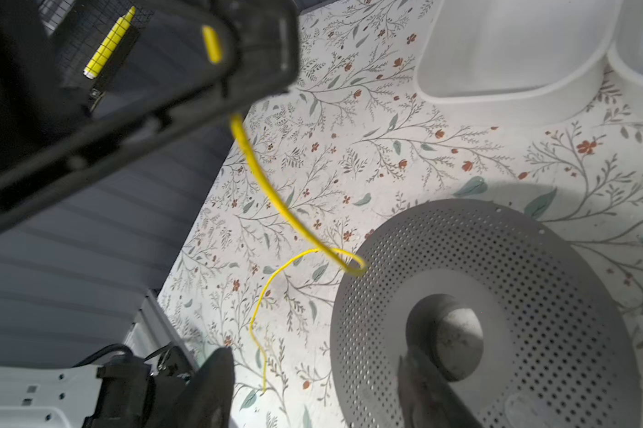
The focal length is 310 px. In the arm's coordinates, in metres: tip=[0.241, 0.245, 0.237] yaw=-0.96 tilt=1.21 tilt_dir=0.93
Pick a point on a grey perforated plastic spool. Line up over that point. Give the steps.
Grey perforated plastic spool: at (551, 391)
Spot straight below the gripper: (470, 396)
Error right in the image: about 0.044 m
Error up in the image: about 0.000 m
Image right, in the arm's axes = (cos(yaw), sin(yaw)) = (cos(-0.96), sin(-0.96)) = (0.574, -0.819)
Image up, in the arm's axes = (-sin(yaw), cos(yaw)) = (0.819, 0.574)
Move = error right * image right + error up * image up = 0.044 * (0.574, -0.819) + 0.000 * (0.819, 0.574) = (0.025, -0.036) m
New position = tip + move = (0.241, 0.245) + (0.025, -0.036) = (0.266, 0.209) m
Length of the move = sqrt(0.025^2 + (-0.036)^2) = 0.044 m
Lined up before moving (within 0.02 m)? 0.044 >= 0.02, so no
